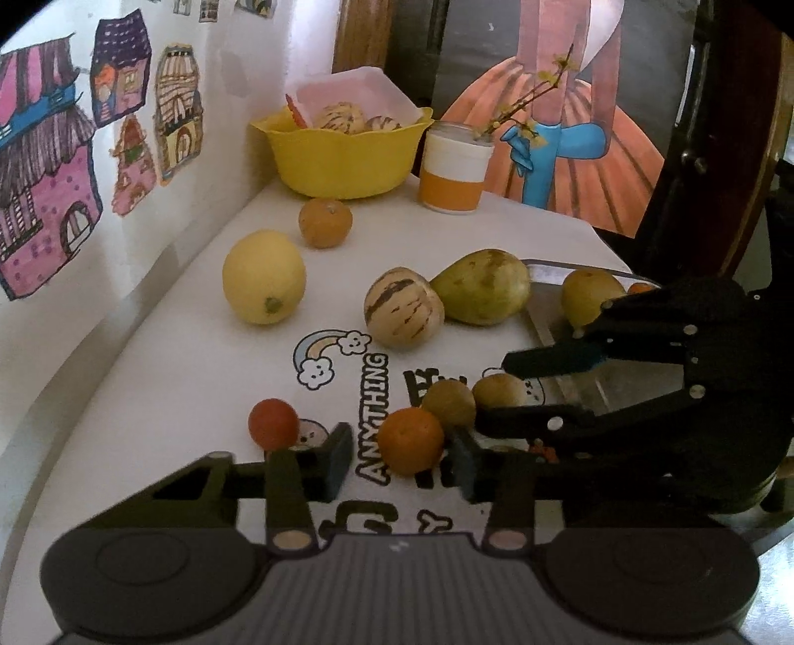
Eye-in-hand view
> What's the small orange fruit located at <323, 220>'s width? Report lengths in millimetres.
47 mm
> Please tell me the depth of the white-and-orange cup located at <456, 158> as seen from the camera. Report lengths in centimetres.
37.3 cm
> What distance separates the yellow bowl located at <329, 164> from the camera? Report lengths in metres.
0.341 m
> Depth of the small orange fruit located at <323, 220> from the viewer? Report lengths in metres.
0.293 m
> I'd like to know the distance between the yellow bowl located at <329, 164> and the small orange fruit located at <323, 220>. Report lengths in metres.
0.094 m
